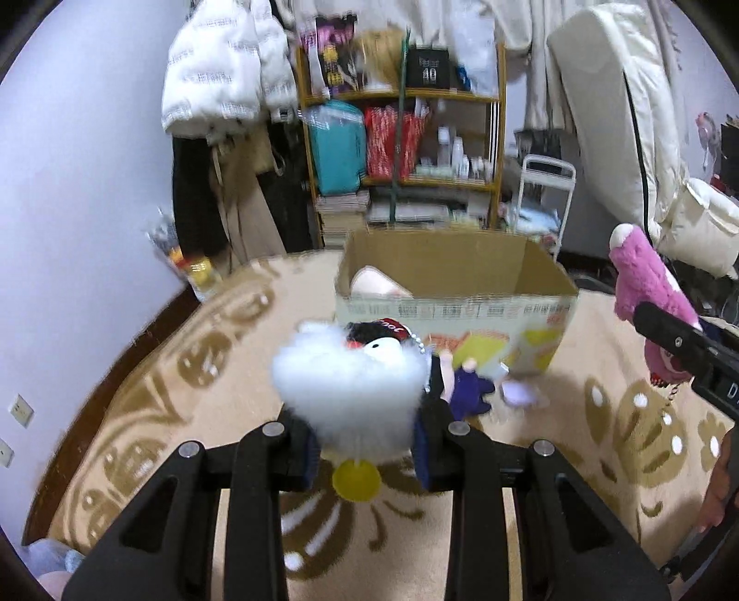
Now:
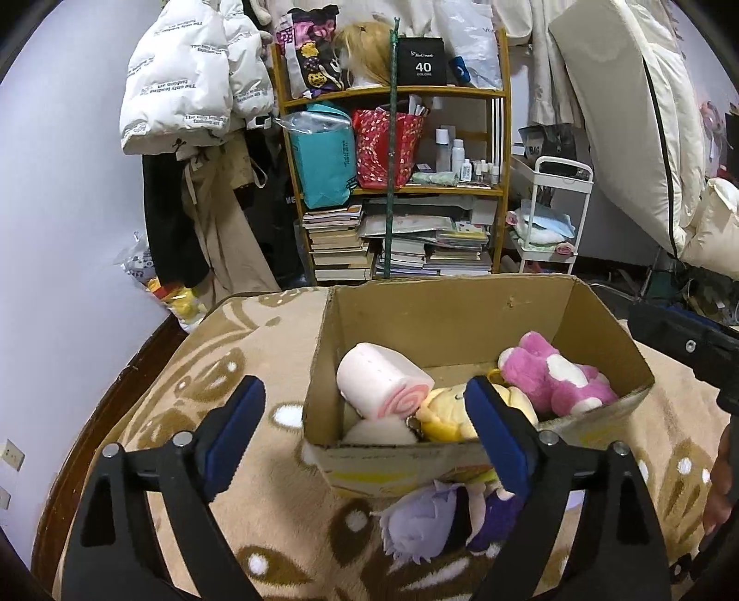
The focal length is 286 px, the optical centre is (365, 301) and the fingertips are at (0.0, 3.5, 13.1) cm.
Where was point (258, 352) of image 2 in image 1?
[285, 292]
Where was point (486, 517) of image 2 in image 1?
[455, 386]
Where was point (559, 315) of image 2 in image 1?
[517, 264]
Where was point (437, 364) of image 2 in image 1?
[422, 296]
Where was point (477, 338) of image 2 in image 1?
[452, 277]
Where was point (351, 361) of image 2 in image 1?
[361, 273]
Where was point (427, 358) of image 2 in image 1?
[415, 290]
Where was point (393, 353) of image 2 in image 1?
[390, 278]
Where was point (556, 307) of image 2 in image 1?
[513, 257]
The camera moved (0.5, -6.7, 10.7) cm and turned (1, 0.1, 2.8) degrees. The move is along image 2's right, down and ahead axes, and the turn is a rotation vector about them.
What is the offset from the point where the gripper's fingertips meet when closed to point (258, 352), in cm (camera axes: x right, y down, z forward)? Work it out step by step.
Same point in image 1: (285, 292)
Lens distortion: too large to triangulate
Estimated depth ≈ 33.1 cm
Right of the camera ≈ -13.2 cm
Down from the camera ≈ 6.3 cm
From the fingertips = (right, down, depth) - fingertips = (-13.2, 6.3, 33.1) - (0.0, 3.5, 13.1) = (-13.2, 2.8, 20.0) cm
Between the fingers? no
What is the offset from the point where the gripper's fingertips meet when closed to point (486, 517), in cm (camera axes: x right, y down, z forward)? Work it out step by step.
Same point in image 1: (455, 386)
Lens distortion: too large to triangulate
Estimated depth ≈ 13.7 cm
Right of the camera ≈ 8.1 cm
Down from the camera ≈ 14.5 cm
From the fingertips = (right, down, depth) - fingertips = (8.1, 14.5, 13.7) - (0.0, 3.5, 13.1) = (8.1, 11.0, 0.6) cm
Between the fingers? no
